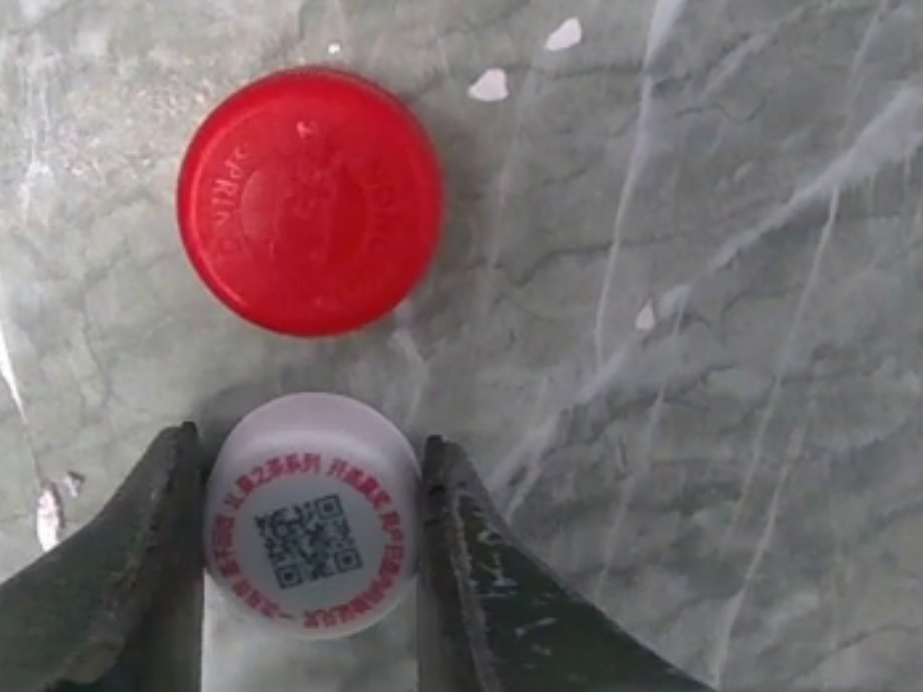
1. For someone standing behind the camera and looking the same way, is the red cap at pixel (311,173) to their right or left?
left
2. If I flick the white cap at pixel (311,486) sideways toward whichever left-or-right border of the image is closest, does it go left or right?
left
